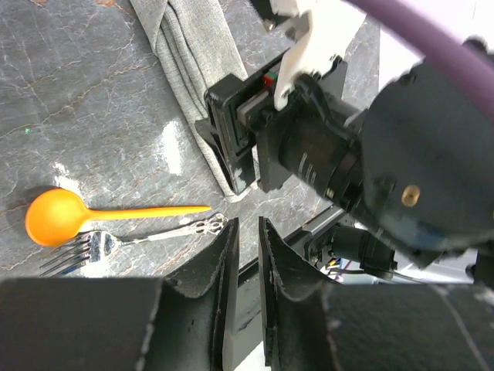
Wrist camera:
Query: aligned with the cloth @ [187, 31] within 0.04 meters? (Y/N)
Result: N
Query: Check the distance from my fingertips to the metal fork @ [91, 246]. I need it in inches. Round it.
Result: 6 inches
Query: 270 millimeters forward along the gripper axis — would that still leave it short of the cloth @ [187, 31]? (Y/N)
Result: N
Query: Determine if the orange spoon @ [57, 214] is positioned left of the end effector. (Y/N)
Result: Y
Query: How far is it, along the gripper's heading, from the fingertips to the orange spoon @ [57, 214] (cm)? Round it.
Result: 4 centimeters
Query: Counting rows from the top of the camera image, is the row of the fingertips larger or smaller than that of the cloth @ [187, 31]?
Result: larger
